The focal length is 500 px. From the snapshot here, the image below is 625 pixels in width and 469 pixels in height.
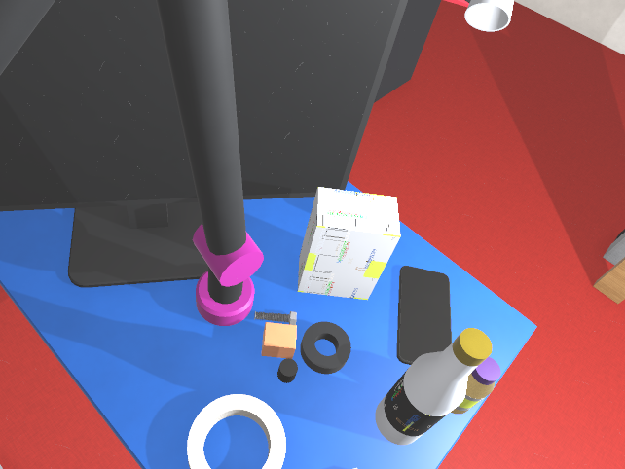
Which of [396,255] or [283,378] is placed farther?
[396,255]

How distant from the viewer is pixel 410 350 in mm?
697

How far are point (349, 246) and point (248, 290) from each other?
0.500 feet

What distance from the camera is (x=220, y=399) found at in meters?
0.598

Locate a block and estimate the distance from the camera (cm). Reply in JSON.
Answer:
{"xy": [278, 340], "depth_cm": 64.4}

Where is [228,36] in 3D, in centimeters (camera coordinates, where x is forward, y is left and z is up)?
(34.1, 5.8, 13.8)

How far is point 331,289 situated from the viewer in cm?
72.1

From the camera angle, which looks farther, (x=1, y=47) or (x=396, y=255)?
(x=396, y=255)

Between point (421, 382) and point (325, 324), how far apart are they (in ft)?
0.630

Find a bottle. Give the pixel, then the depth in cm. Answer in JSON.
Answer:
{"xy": [430, 388], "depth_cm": 51.2}

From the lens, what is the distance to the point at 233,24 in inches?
19.24

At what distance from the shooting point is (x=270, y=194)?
2.347 ft

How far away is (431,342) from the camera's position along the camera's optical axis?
0.710 metres

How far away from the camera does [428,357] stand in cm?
52.5

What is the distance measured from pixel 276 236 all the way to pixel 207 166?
1.169 ft

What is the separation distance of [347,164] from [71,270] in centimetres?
40.8

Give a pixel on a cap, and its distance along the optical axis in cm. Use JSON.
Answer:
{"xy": [287, 371], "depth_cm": 63.3}

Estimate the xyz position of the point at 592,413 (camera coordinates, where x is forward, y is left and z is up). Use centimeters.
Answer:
(172.9, -92.1, -58.8)

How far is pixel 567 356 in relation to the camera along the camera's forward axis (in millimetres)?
1840
